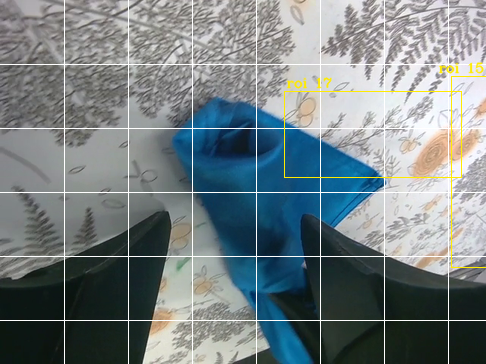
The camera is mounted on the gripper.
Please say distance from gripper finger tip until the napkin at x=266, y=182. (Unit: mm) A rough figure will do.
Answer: 31 mm
